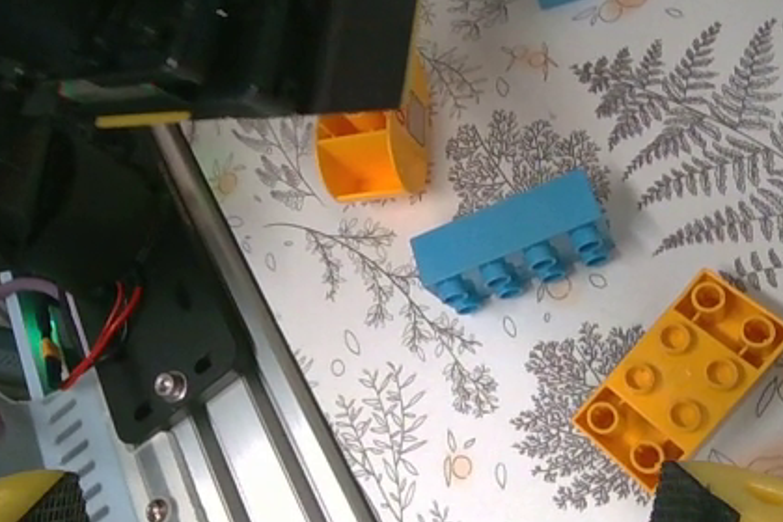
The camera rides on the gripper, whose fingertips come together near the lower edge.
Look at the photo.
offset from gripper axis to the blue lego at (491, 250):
right by 4.3 centimetres, down by 3.9 centimetres
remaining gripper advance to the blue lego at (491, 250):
14.6 centimetres
